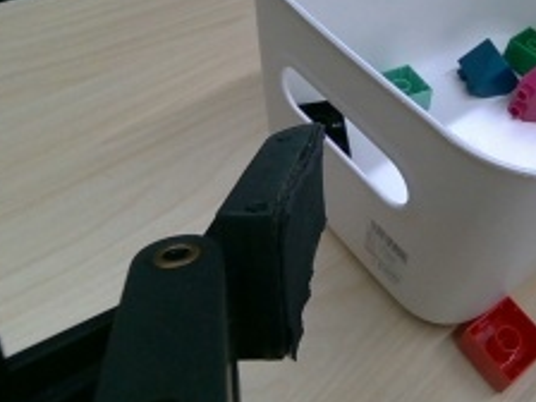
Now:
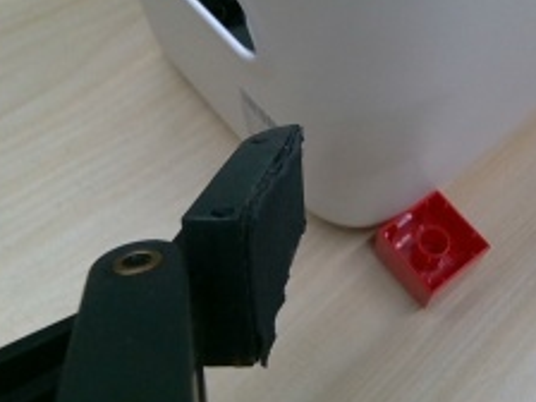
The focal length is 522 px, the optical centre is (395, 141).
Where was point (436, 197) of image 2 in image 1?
[508, 302]
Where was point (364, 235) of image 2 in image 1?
[449, 329]
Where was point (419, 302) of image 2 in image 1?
[495, 388]
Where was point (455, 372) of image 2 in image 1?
out of view
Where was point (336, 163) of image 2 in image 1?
[447, 280]
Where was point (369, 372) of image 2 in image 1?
out of view
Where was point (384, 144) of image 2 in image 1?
[488, 269]
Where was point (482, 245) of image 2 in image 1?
out of view
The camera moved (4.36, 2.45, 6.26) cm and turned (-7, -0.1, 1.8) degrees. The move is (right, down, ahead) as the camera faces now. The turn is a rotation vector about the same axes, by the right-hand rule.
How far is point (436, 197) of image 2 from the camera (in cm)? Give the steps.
Same point in image 1: (508, 302)
Lens distortion: small
Without the rotation = (508, 302) rotated by (7, 0.1, -1.8) degrees = (510, 231)
Parallax in x = 510 - 436 = 74 px
Pixels from centre = 510 - 395 = 115 px
Depth = (focal length * move right - pixels from centre * move ahead) / parallax = (522 * 4.36 - 115 * 6.26) / 74 = (2275.92 - 719.9) / 74 = 1556.02 / 74 = 21.0 cm
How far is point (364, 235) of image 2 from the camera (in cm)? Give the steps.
Same point in image 1: (449, 329)
Lens distortion: small
Without the rotation = (449, 329) rotated by (7, 0.1, -1.8) degrees = (453, 258)
Parallax in x = 453 - 364 = 89 px
Pixels from centre = 453 - 395 = 58 px
Depth = (focal length * move right - pixels from centre * move ahead) / parallax = (522 * 4.36 - 58 * 6.26) / 89 = (2275.92 - 363.08) / 89 = 1912.84 / 89 = 21.5 cm
